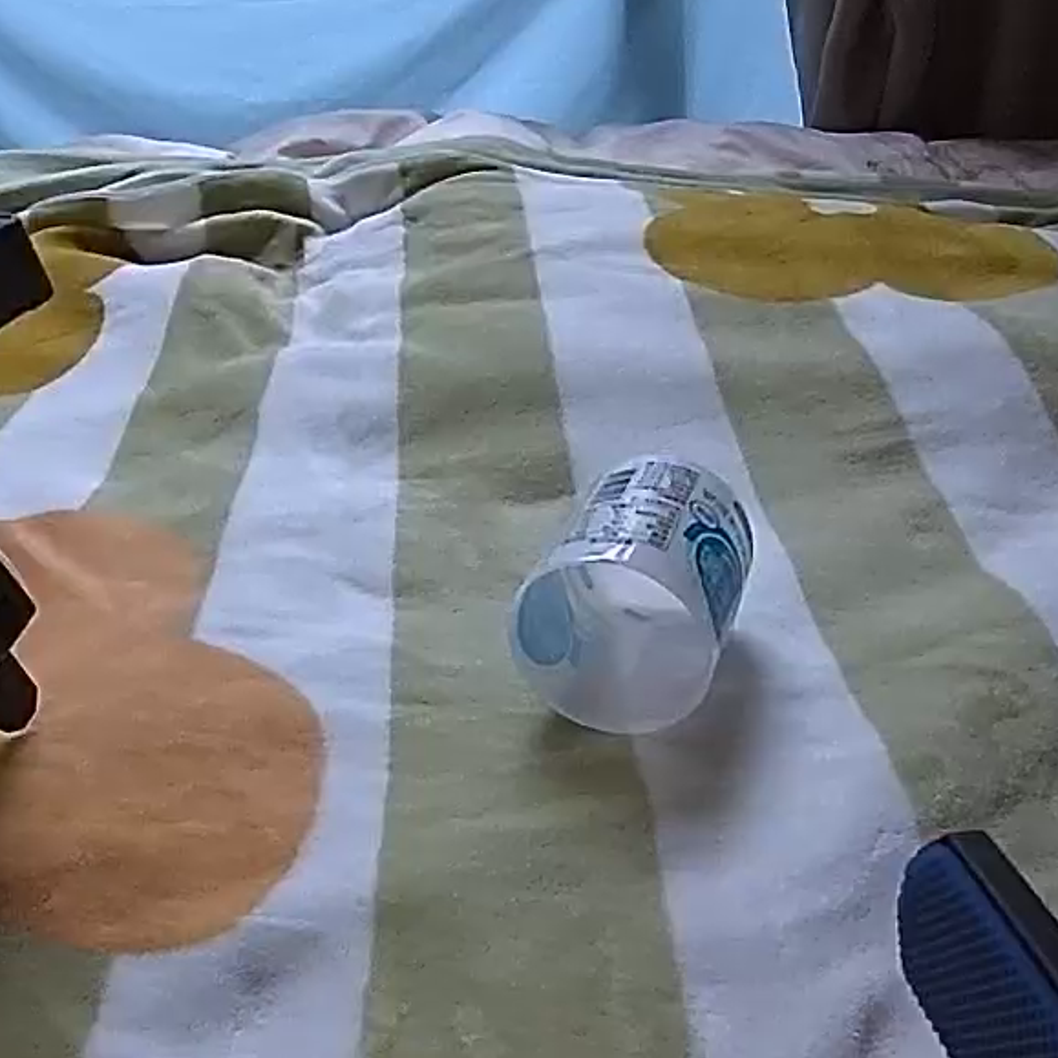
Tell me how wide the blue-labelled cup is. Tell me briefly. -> The width of the blue-labelled cup is 56 mm.
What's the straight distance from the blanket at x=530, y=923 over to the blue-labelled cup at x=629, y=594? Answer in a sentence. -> The Euclidean distance from the blanket to the blue-labelled cup measures 94 mm.
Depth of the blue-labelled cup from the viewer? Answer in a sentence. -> From the viewpoint of this photo, the blue-labelled cup is 304 mm away.
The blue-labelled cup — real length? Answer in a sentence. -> Taking its longest dimension, the blue-labelled cup measures about 86 mm.
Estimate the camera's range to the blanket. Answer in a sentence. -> The blanket has a depth from the camera of 260 mm.
